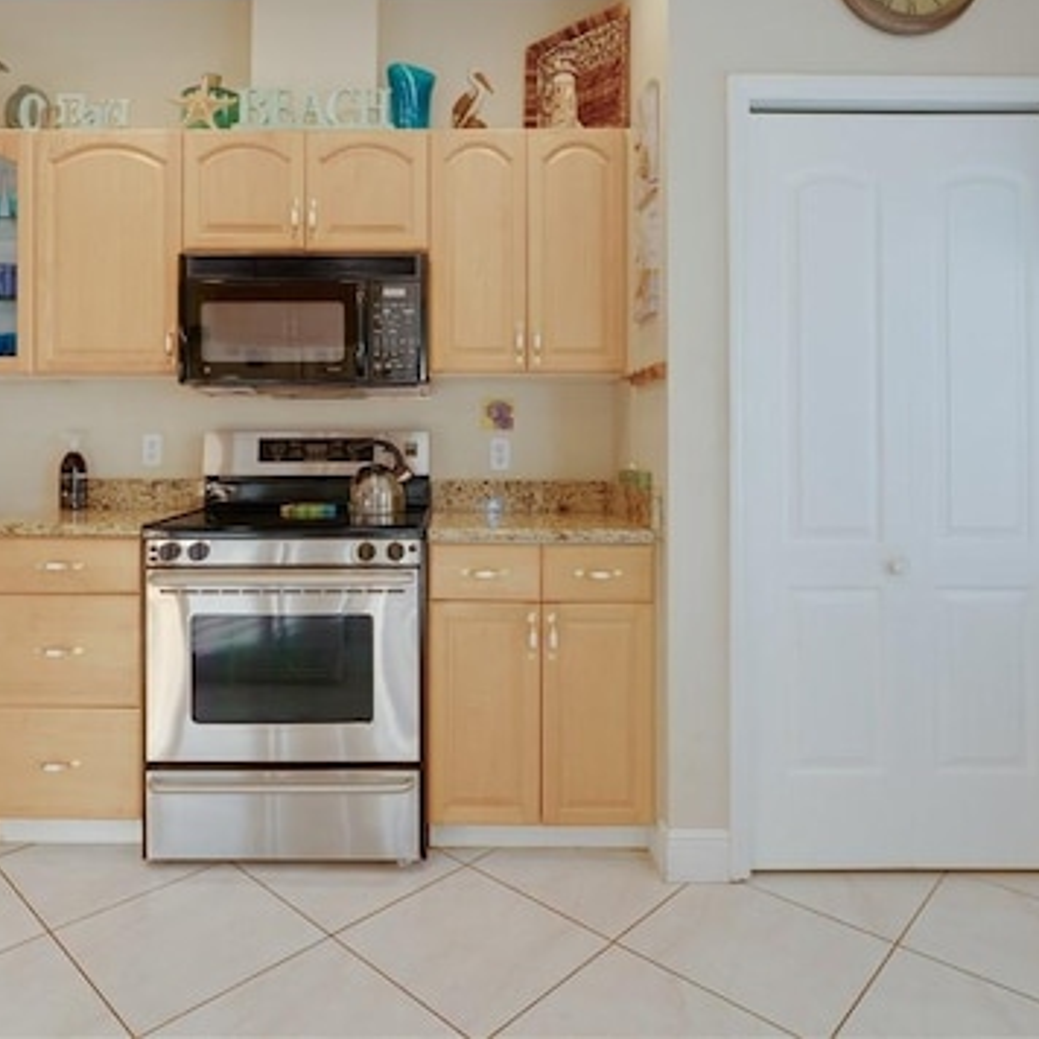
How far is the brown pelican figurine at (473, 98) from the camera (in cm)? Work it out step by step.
Opposite edges: (479, 70), (466, 128)
True span ≈ 20.2 cm
Span in pixels = √((479 − 466)² + (128 − 70)²) = 59 px
Focal length ≈ 850 px
Depth = focal length × true span ÷ span in pixels = 850 × 20.2 ÷ 59 = 291.0 cm
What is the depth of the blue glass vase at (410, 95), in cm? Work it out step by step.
Opposite edges: (410, 63), (410, 129)
True span ≈ 22.6 cm
Span in pixels = 129 − 63 = 66 px
Depth = focal length × true span ÷ span in pixels = 850 × 22.6 ÷ 66 = 291.1 cm
